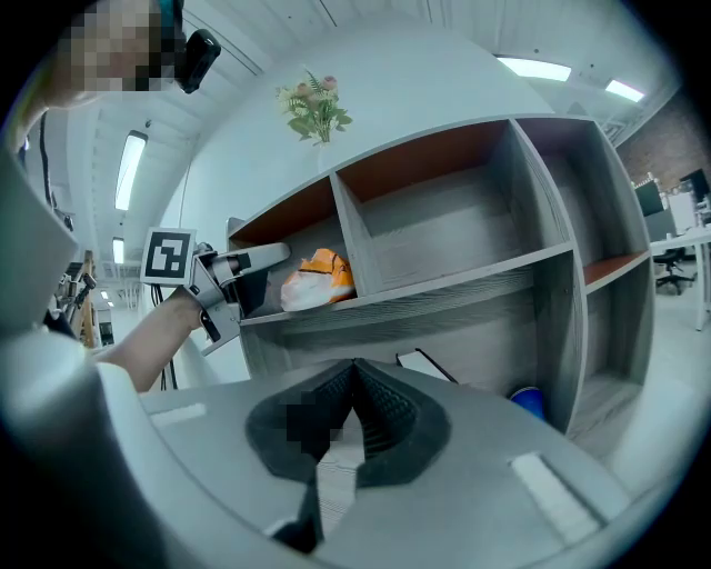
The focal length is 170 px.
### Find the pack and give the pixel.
(316, 278)

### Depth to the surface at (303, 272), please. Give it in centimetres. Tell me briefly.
The camera depth at the surface at (303, 272) is 25.6cm.

